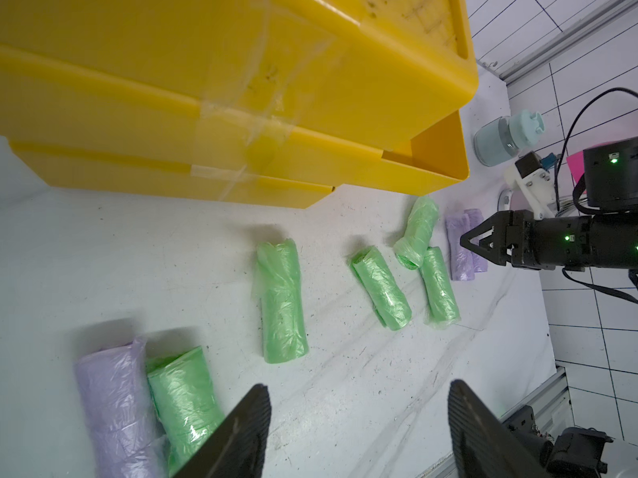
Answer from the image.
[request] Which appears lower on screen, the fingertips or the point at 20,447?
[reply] The point at 20,447 is lower in the picture.
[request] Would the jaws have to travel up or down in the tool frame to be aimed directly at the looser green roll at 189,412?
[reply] For pointing at the looser green roll at 189,412, the required vertical shift in the tool frame is down.
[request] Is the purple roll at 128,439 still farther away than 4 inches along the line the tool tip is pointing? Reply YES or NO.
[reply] NO.
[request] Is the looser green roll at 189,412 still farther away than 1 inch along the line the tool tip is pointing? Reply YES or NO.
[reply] YES.
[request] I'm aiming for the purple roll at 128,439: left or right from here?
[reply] I'm going with left.
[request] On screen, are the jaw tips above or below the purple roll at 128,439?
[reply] The jaw tips appear above the purple roll at 128,439 in the photo.
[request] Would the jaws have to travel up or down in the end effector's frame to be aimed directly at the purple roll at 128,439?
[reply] In the tool frame, pointing straight at the purple roll at 128,439 requires the gripper to move down.
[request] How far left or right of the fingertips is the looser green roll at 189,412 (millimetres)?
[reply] For the looser green roll at 189,412: 122 millimetres to the left.
